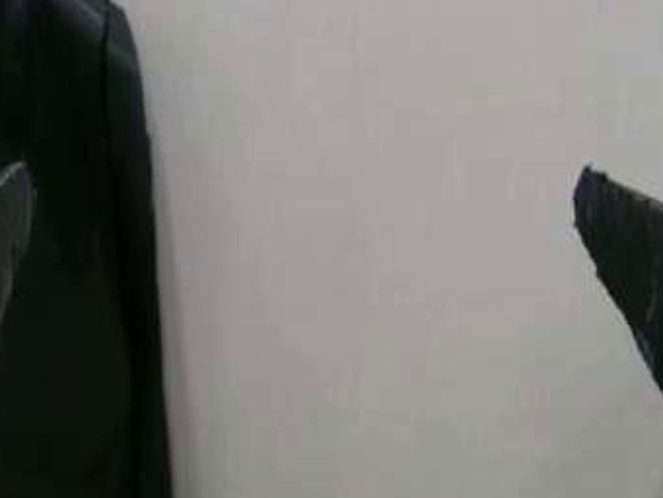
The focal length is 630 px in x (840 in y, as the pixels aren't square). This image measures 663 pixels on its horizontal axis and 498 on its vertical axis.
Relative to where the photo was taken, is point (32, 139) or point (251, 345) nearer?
point (32, 139)

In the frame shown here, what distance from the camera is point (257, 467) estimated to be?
0.417 meters

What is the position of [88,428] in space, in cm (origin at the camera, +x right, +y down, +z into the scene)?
(-14.1, 7.8, 35.6)

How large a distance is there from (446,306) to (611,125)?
12.5 centimetres

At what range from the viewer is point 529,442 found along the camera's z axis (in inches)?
16.96

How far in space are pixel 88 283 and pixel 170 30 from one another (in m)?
0.121

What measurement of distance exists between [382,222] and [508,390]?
0.372 feet

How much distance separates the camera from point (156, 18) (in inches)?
14.14

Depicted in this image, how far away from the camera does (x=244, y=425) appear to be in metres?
0.411

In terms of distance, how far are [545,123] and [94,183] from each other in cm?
26.3

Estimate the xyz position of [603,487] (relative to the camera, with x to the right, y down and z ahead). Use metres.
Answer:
(0.168, 0.111, 0.441)

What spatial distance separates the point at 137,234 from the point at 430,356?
19.1cm

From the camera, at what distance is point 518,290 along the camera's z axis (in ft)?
1.349

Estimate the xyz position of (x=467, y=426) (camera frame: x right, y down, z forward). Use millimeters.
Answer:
(82, 83, 425)

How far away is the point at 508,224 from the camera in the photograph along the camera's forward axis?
0.403 m

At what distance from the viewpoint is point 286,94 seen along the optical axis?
1.231 ft

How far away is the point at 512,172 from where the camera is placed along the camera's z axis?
397mm

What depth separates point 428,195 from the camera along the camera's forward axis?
39.5 cm

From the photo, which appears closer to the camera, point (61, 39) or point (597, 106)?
point (61, 39)

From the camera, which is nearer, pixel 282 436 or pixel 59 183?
pixel 59 183

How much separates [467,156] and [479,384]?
0.108 metres
